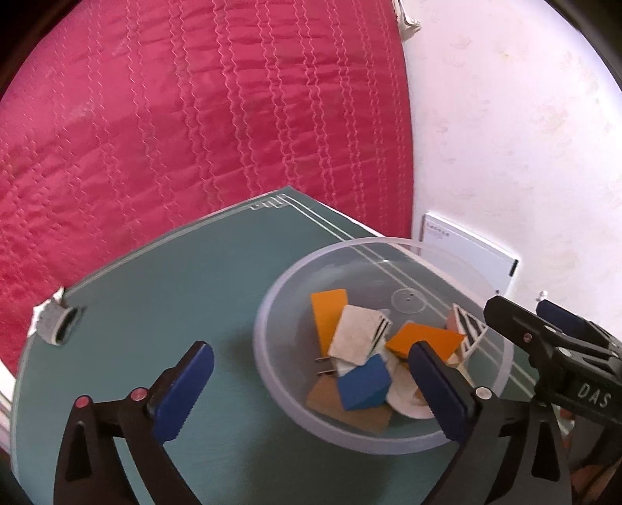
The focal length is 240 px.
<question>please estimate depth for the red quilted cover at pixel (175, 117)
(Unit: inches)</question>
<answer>14.0 inches</answer>
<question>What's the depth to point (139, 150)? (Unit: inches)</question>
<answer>13.8 inches</answer>
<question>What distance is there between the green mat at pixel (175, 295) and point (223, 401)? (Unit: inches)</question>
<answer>7.1 inches</answer>
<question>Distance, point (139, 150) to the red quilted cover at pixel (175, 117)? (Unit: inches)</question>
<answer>4.0 inches</answer>
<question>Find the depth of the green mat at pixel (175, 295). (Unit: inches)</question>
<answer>11.4 inches</answer>
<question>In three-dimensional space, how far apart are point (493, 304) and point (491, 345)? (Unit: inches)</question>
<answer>4.2 inches</answer>
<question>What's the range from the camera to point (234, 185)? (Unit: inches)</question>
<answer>19.9 inches</answer>
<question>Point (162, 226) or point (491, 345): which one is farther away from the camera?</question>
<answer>Point (162, 226)</answer>
